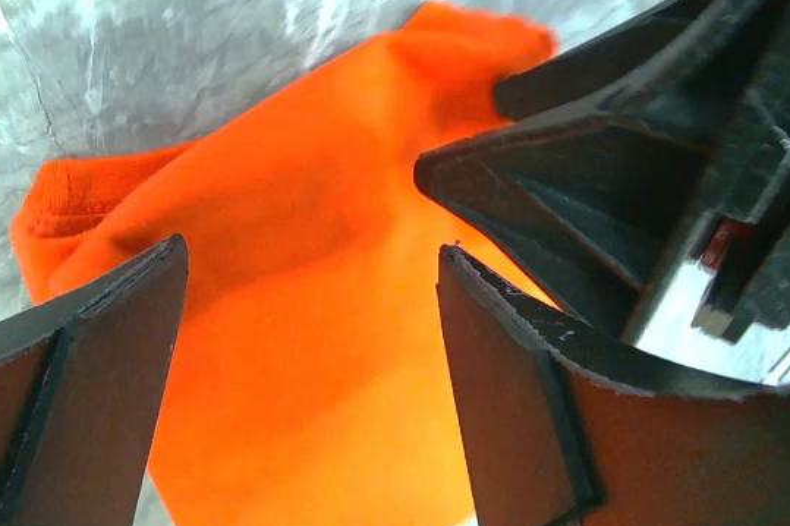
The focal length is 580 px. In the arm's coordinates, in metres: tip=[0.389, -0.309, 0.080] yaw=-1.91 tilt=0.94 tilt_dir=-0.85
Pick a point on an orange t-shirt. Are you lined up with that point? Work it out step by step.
Orange t-shirt: pixel (307, 154)
Where the gripper would land, going straight down: (253, 234)
Error right in the image: about 0.019 m
Error up in the image: about 0.025 m
Image right, in the arm's axes = (cos(yaw), sin(yaw)) = (cos(-1.91), sin(-1.91)) = (-0.333, -0.943)
Image up, in the arm's axes = (-sin(yaw), cos(yaw)) = (0.943, -0.333)
Move = error right * image right + error up * image up = 0.019 * (-0.333, -0.943) + 0.025 * (0.943, -0.333) = (0.017, -0.026) m
Goal = tip + move = (0.389, -0.309) + (0.017, -0.026) = (0.406, -0.335) m
Distance to move = sqrt(0.017^2 + (-0.026)^2) = 0.031 m
Lined up (within 0.02 m)? 0.031 >= 0.02, so no
